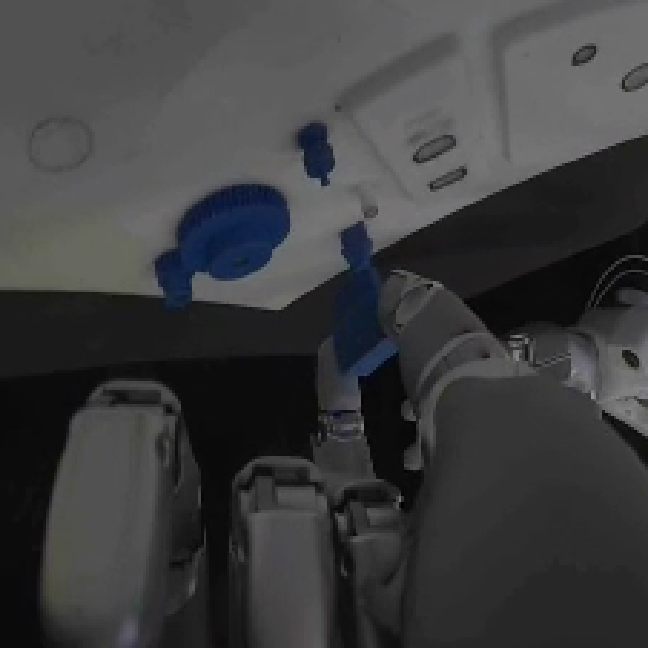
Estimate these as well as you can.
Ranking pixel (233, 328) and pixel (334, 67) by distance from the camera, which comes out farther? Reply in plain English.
Out of pixel (233, 328) and pixel (334, 67), the one further from the camera is pixel (233, 328).
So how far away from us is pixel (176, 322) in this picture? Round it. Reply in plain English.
Pixel (176, 322) lies at roughly 32 centimetres from the camera.
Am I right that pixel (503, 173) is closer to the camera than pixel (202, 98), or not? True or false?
false
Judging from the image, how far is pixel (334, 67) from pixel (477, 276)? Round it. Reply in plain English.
Pixel (477, 276) lies at a distance from pixel (334, 67) of about 46 centimetres.
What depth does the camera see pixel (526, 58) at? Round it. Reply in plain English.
From the lens, pixel (526, 58) is about 14 centimetres away.
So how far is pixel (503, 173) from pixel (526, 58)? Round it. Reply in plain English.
The actual distance between pixel (503, 173) and pixel (526, 58) is close to 12 centimetres.
